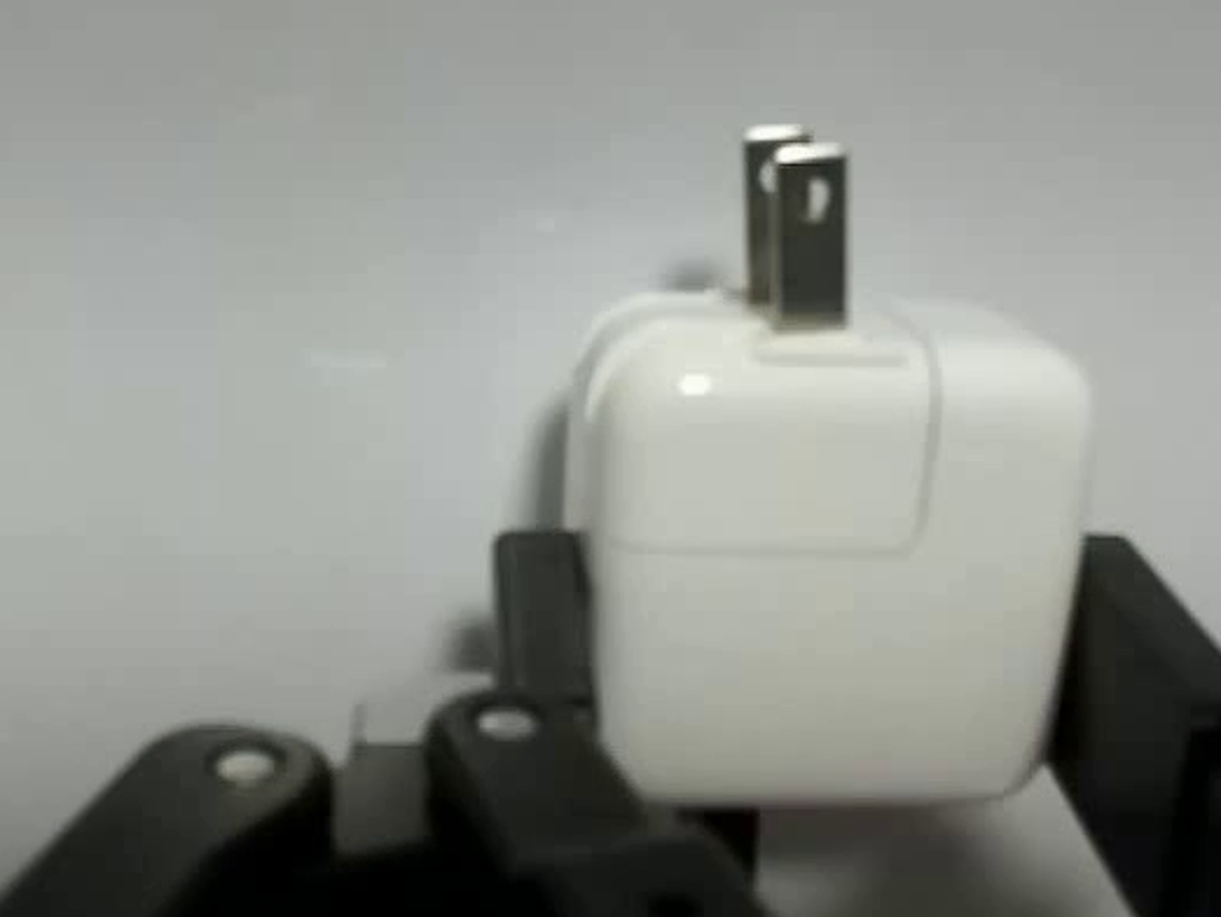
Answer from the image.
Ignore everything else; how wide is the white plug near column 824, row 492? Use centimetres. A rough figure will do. About 5 cm, judging by the image.
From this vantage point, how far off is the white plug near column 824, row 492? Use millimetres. The camera is 153 mm from the white plug near column 824, row 492.
